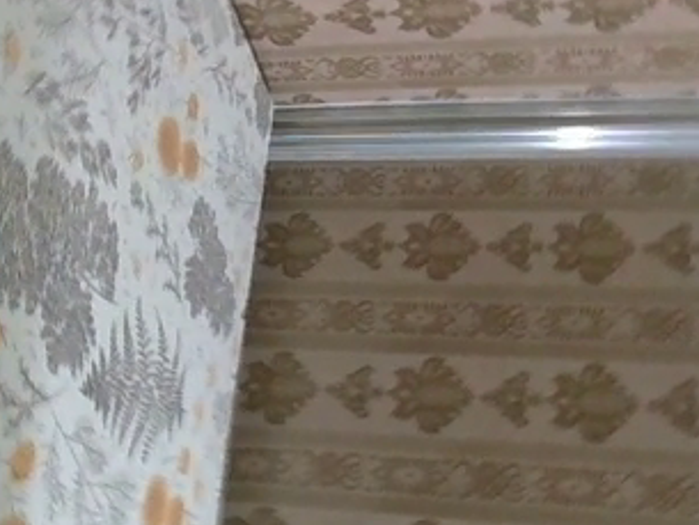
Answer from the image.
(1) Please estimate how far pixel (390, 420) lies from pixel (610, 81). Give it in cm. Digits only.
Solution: 35.5
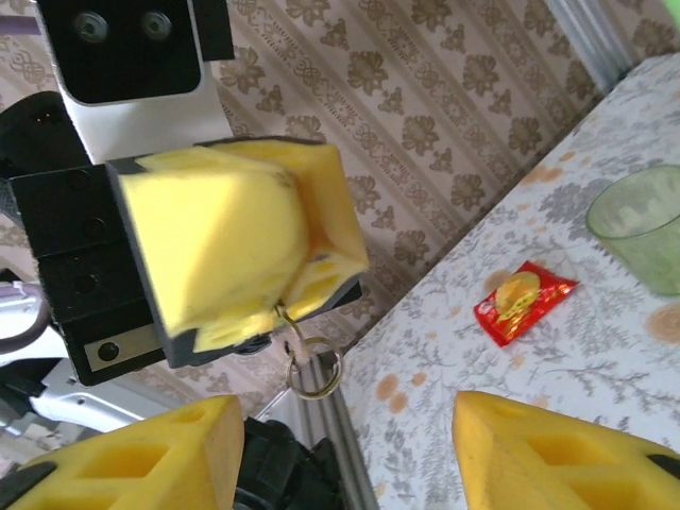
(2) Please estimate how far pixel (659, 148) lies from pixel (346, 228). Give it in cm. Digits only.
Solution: 56.7
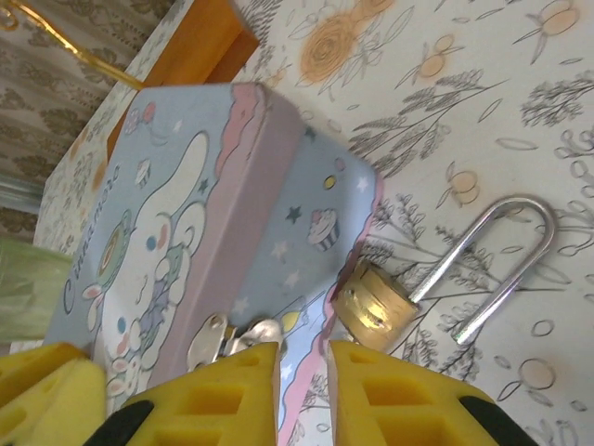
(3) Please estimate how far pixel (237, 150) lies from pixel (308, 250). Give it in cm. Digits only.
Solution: 4.5
